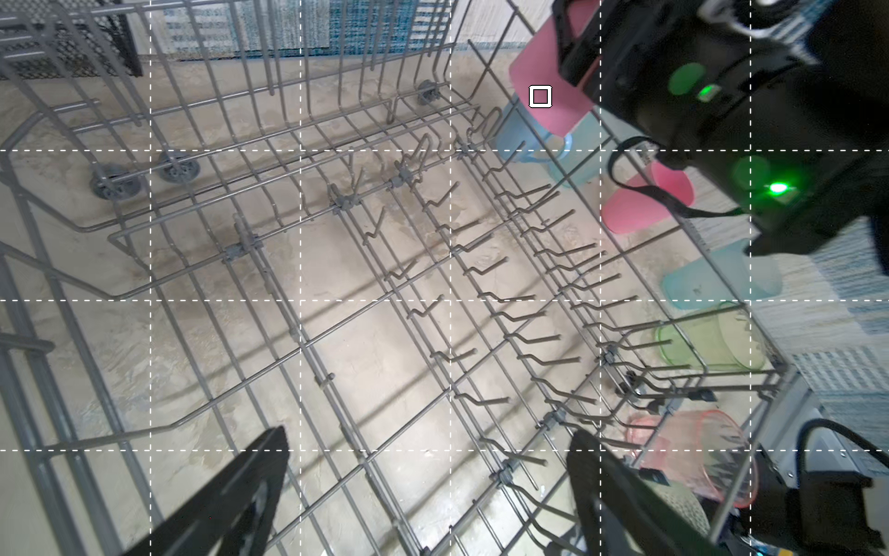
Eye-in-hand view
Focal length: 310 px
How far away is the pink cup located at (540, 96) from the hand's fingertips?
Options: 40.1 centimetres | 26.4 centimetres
26.4 centimetres
